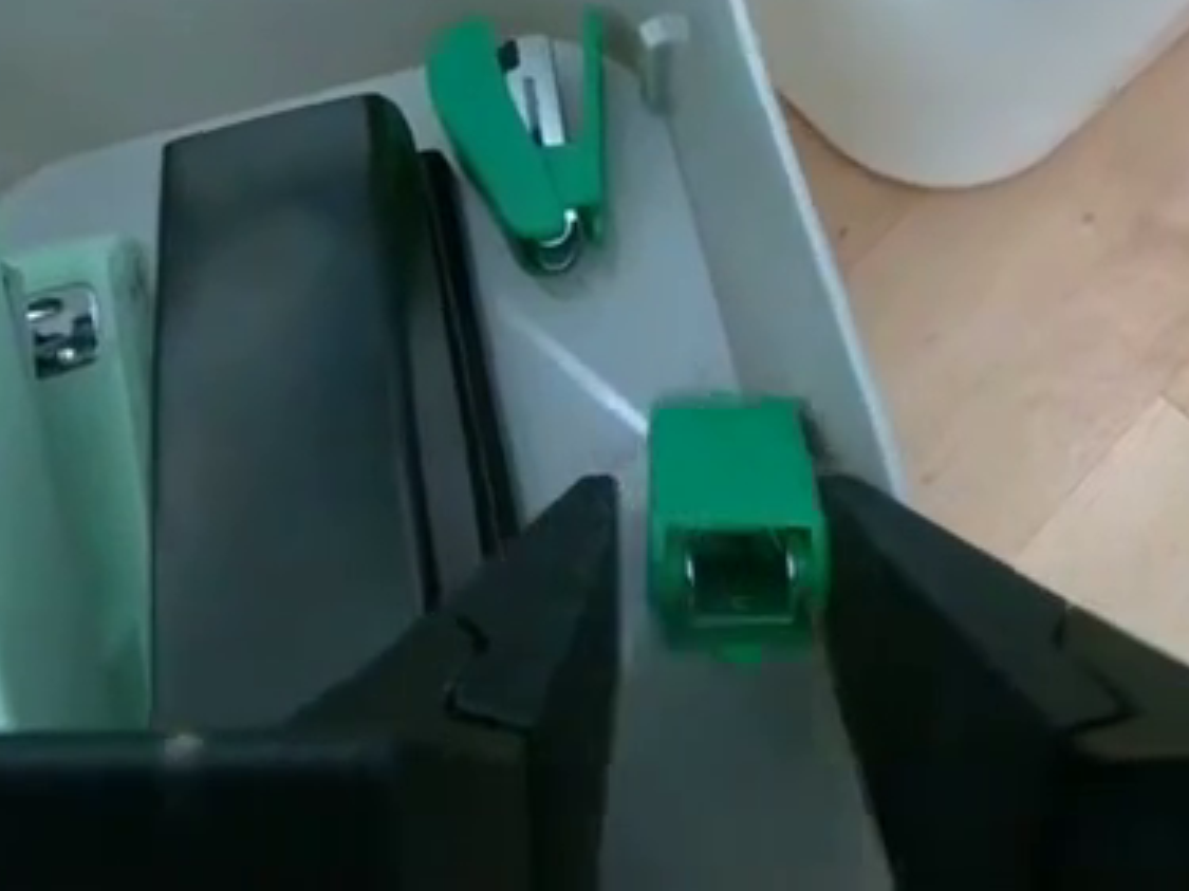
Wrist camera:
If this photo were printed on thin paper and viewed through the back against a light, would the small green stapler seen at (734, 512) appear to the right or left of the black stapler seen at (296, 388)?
Left.
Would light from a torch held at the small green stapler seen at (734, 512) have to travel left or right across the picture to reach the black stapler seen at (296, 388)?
Left.
